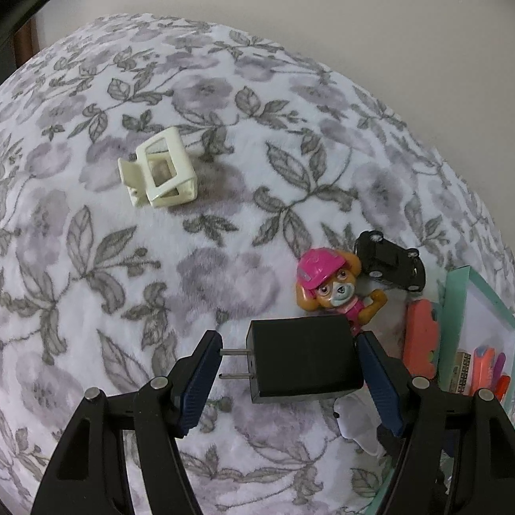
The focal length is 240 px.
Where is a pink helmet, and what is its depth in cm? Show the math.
Position in the image: (318, 263)
Edges: (300, 284), (333, 250)
Apparent size = √((333 - 300)² + (284 - 250)²) = 47 px
True size ≈ 2.9 cm
Distance from the camera = focal length × true size / apparent size = 240 × 2.9 / 47 = 14.8 cm
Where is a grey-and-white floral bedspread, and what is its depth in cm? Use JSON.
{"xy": [89, 288], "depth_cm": 12.0}
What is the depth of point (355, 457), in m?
0.15
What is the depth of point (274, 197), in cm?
17.9
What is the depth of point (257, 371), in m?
0.10
